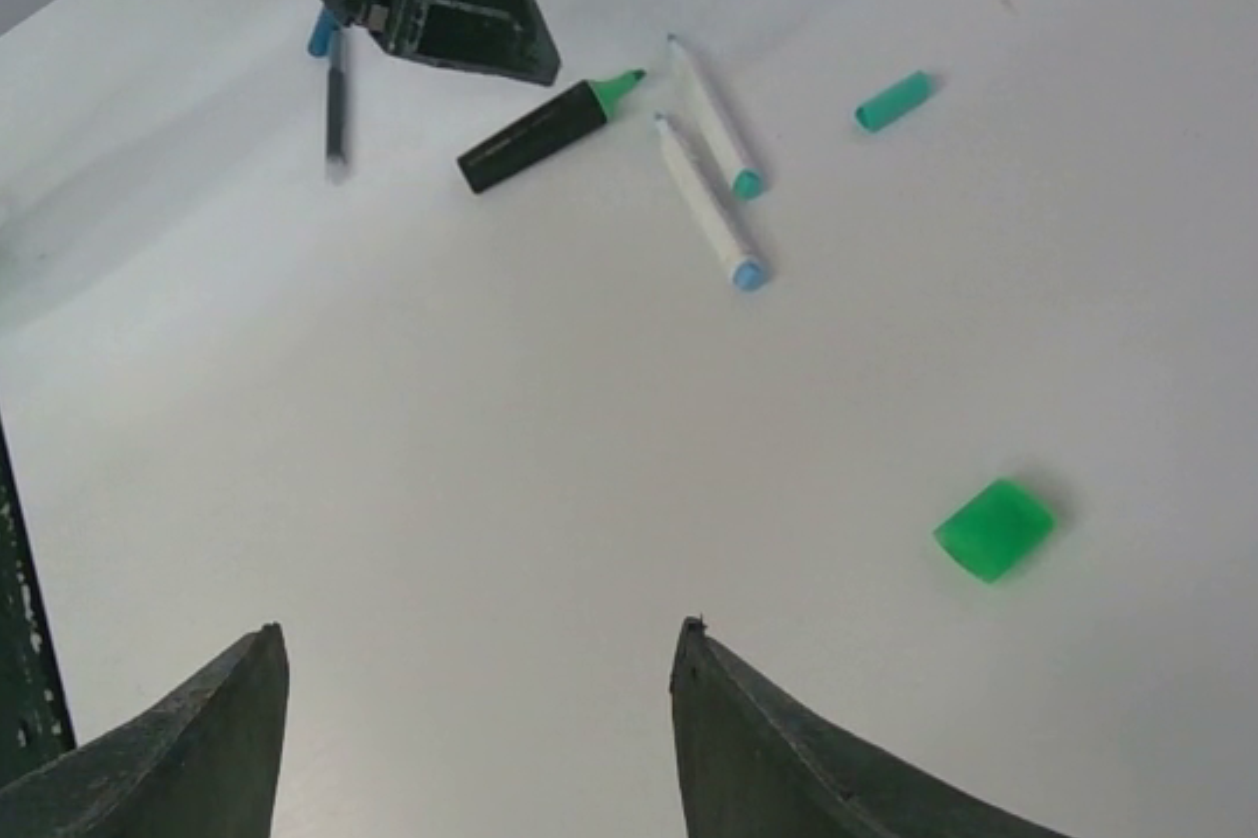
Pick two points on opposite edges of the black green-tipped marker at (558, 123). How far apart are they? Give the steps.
True span ≈ 10.1 cm
Edges: (466, 179), (644, 72)
Apparent span = √((644 − 466)² + (179 − 72)²) = 208 px
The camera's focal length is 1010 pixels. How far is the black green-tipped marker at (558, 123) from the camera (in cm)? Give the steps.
Depth = focal length × true span ÷ apparent span = 1010 × 10.1 ÷ 208 = 49.0 cm
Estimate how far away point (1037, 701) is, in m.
0.330
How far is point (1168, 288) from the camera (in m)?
0.369
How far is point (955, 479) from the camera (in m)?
0.367
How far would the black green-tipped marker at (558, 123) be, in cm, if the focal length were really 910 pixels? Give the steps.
Depth = focal length × true span ÷ apparent span = 910 × 10.1 ÷ 208 = 44.2 cm
